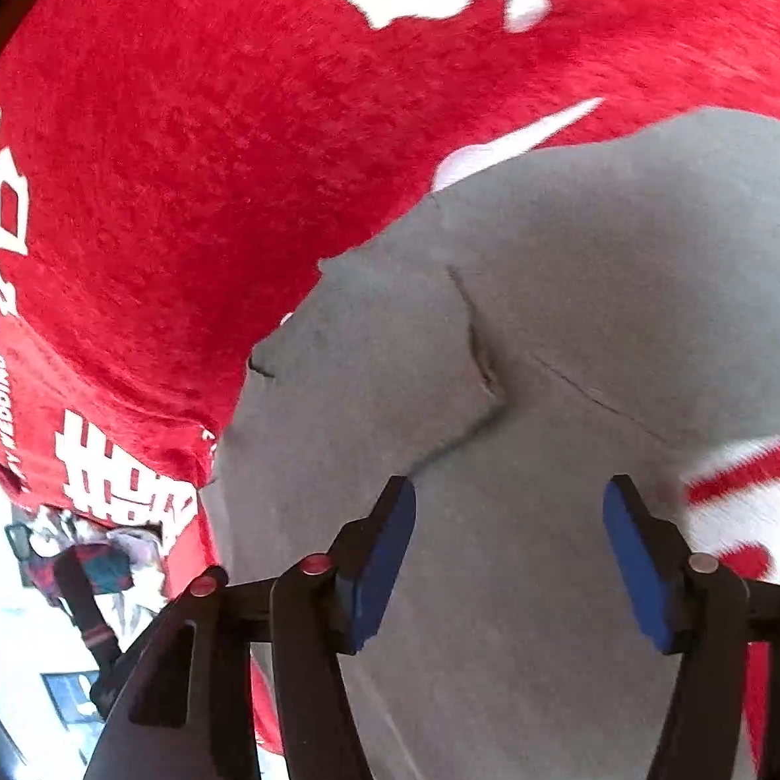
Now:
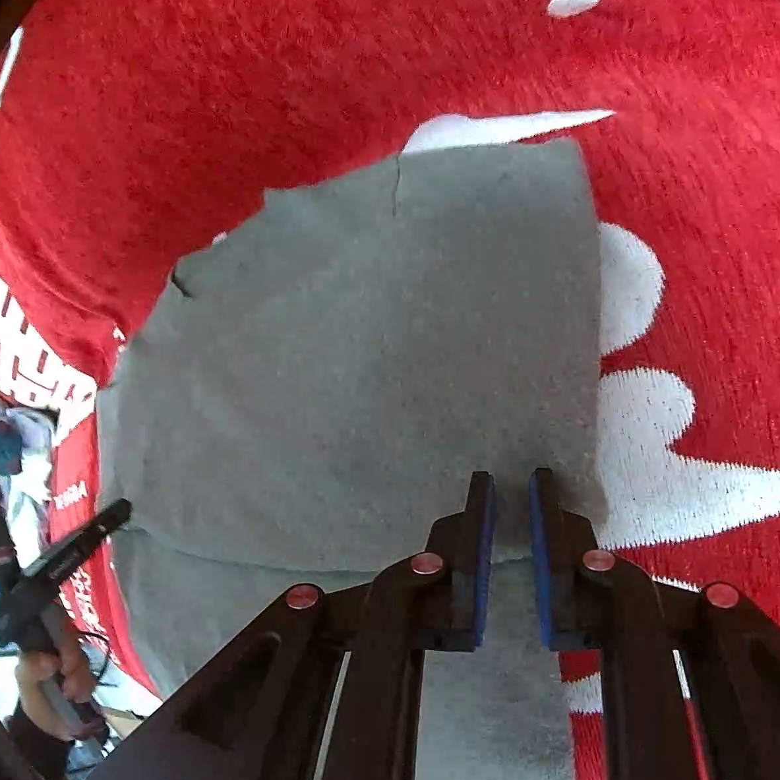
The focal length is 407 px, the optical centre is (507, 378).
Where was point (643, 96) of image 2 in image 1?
[620, 74]
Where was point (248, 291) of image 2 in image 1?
[332, 352]
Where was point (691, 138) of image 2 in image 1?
[676, 96]
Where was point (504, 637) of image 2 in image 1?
hidden
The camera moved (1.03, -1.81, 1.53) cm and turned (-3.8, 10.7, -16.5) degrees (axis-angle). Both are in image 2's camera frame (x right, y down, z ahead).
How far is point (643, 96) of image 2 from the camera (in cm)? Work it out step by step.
In image 1: (620, 74)
Lens distortion: too large to triangulate
Estimated depth ≈ 18.6 cm
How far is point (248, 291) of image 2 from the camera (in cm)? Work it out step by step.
In image 1: (332, 352)
Lens distortion: too large to triangulate
Estimated depth ≈ 20.4 cm
